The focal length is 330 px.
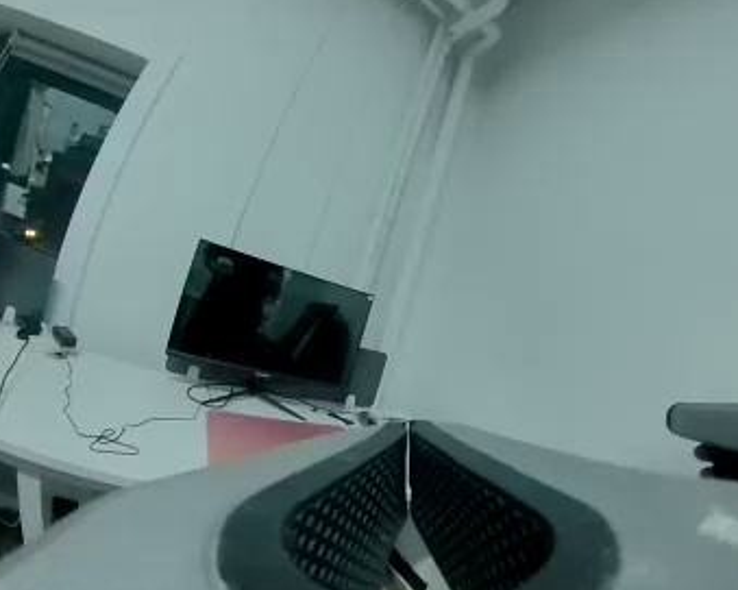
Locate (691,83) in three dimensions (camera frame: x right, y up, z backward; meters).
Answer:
(1.158, 0.754, -0.709)

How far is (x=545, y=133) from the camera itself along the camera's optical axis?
50.02 inches

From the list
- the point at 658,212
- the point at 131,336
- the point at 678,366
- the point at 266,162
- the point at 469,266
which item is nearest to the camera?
the point at 678,366

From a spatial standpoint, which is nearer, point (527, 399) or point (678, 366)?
point (678, 366)

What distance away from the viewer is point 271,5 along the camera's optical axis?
1134mm

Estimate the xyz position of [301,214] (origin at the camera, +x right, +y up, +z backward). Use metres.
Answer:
(-0.282, 0.328, -1.329)

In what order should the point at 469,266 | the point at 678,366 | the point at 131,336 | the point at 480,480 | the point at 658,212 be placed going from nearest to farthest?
1. the point at 480,480
2. the point at 678,366
3. the point at 658,212
4. the point at 131,336
5. the point at 469,266

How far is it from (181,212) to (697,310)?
1.716m

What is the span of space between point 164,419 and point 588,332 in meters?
1.273

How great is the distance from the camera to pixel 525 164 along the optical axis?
1.331 meters

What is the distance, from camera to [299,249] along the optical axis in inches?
52.73

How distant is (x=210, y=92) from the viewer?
1102mm

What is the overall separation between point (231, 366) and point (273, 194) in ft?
2.201

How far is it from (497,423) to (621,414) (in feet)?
1.495

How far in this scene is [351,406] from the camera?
4.424 feet

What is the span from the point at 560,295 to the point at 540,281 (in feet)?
0.344

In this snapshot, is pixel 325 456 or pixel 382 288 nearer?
pixel 325 456

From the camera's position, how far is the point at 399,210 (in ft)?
4.958

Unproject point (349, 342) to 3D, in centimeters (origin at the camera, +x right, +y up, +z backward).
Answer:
(-7.2, -17.4, -120.0)

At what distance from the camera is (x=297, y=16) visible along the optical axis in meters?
1.192

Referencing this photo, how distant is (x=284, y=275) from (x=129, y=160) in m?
0.718

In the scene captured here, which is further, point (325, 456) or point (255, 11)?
point (255, 11)

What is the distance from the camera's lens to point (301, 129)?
1.285 m
